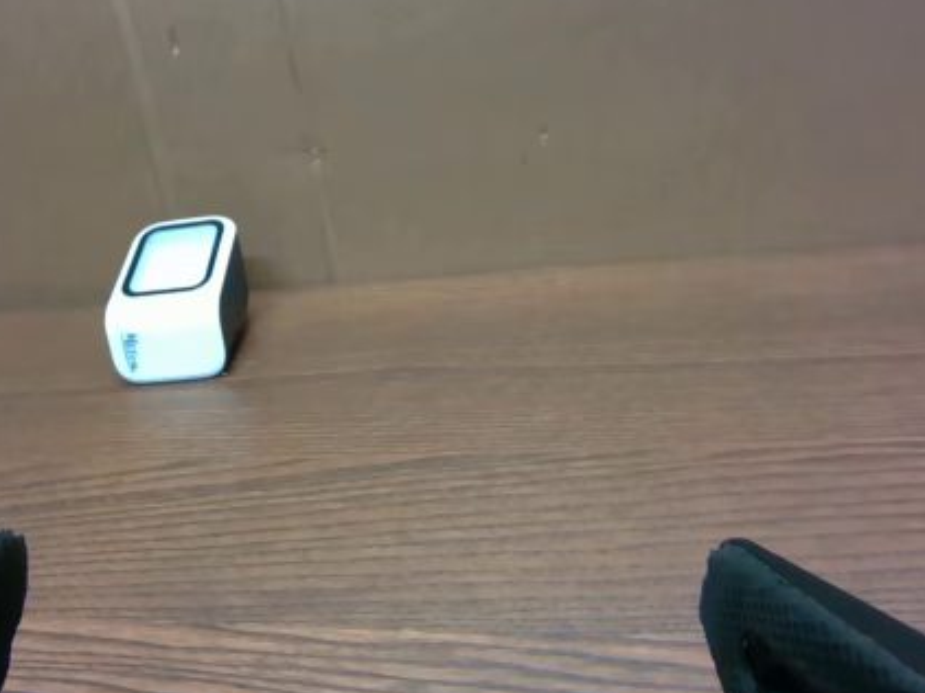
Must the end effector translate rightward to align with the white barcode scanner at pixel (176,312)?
no
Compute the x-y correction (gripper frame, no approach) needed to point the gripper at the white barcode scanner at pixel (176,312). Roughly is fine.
Move the gripper 14 cm left and 14 cm down.
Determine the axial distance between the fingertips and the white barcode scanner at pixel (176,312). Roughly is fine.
Around 39 cm to go.
